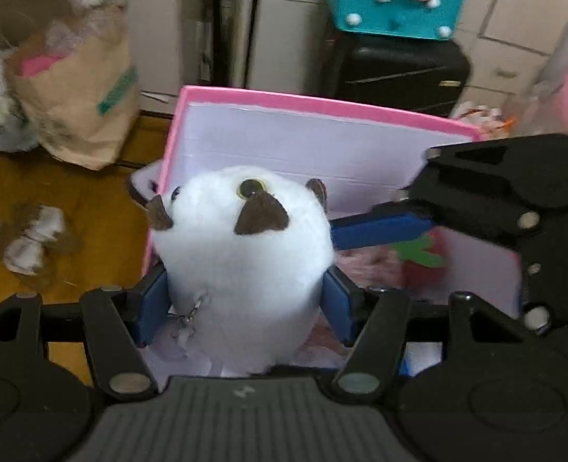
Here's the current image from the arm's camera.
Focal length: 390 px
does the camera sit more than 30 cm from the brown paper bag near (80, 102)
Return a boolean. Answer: true
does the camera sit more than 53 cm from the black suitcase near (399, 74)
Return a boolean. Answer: true
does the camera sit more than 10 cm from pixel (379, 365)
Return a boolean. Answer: false
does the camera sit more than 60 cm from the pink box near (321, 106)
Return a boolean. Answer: false
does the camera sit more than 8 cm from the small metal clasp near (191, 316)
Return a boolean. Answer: true
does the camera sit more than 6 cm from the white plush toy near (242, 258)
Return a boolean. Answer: true
